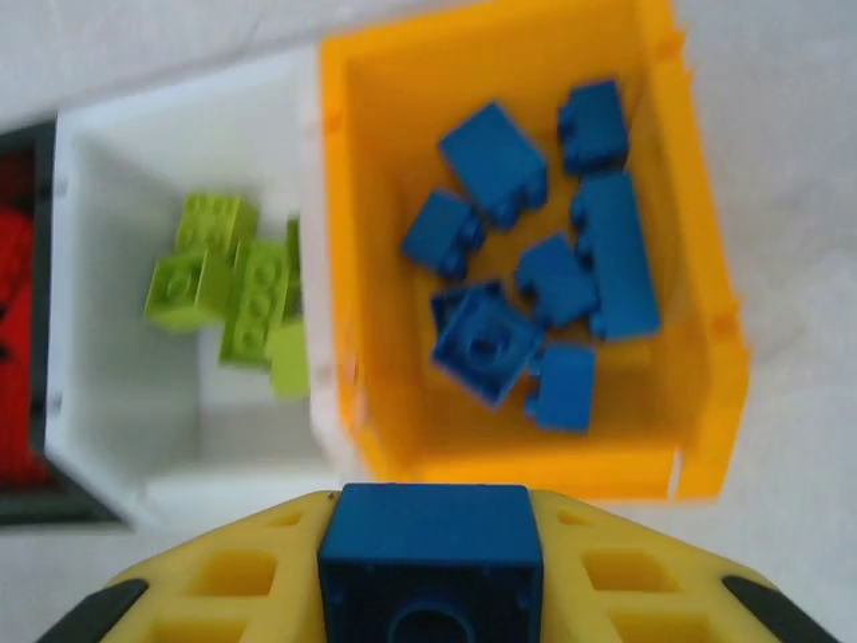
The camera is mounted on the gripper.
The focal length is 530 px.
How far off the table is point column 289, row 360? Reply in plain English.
Its height is 1.3 inches.
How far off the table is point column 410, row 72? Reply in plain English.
Its height is 2.5 inches.
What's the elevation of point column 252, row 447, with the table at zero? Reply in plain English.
Its height is 0.0 inches.
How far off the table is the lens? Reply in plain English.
It's 9.5 inches up.
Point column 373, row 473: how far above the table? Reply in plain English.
Its height is 2.2 inches.
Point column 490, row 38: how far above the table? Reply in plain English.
Its height is 2.8 inches.
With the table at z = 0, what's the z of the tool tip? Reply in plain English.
The tips are 5.7 inches up.
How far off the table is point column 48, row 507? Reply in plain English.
Its height is 1.7 inches.
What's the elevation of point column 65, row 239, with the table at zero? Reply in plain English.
It's 3.1 inches up.
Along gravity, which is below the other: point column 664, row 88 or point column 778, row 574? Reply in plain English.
Point column 778, row 574 is lower.
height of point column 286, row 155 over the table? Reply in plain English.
It's 1.0 inches up.
